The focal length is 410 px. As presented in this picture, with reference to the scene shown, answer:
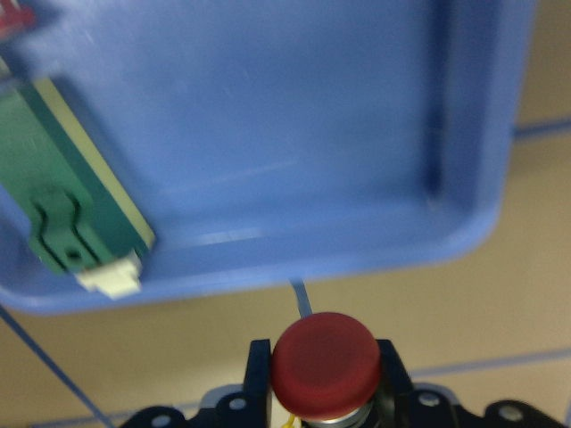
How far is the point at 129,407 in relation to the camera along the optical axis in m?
0.413

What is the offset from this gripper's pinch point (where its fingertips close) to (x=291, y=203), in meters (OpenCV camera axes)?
(-0.010, -0.065, 0.109)

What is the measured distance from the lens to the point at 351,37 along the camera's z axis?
20.9 centimetres

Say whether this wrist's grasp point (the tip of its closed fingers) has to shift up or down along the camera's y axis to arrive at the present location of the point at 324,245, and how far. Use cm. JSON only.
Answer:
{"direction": "up", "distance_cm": 3.8}

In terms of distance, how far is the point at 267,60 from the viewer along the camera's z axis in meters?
0.215

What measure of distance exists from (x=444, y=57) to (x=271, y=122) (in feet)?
0.320

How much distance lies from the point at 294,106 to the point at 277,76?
0.063 feet

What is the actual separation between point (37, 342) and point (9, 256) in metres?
0.112

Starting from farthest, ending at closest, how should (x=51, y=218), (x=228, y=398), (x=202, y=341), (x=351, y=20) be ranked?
(x=202, y=341) → (x=51, y=218) → (x=351, y=20) → (x=228, y=398)

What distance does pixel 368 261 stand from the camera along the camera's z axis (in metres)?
0.262

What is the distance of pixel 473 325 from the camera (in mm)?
342

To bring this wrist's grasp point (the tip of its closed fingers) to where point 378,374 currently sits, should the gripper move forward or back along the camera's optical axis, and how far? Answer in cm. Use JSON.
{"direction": "back", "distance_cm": 2.5}

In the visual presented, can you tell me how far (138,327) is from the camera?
34.1 centimetres

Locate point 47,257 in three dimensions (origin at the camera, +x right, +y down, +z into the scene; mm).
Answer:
(-137, 24, 235)

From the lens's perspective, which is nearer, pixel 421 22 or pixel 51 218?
pixel 421 22

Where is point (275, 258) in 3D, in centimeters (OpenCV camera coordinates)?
(-0.8, 2.8, 27.1)

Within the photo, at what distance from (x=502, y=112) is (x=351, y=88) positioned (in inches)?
2.99

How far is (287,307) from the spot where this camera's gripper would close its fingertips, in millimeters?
169

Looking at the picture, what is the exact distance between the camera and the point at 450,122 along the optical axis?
23.3 centimetres

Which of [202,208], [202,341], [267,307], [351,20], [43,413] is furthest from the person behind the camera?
[43,413]

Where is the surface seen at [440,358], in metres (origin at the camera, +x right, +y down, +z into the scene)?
(0.136, 0.128, 0.369)

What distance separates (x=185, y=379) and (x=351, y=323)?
0.290 meters

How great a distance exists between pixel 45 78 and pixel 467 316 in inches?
13.23

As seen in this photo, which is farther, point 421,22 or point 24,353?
point 24,353

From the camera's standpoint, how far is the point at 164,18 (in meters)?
0.204

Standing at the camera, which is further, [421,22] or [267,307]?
[267,307]

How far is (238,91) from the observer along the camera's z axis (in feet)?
0.739
